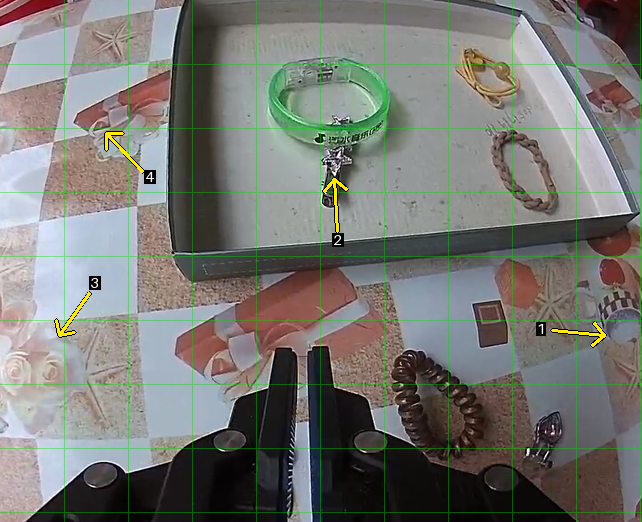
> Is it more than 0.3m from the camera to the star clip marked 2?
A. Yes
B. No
B
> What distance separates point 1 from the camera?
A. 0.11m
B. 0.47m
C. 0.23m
C
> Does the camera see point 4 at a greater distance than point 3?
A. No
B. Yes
B
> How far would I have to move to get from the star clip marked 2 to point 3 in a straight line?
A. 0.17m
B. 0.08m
A
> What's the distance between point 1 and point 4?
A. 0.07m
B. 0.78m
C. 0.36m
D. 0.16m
C
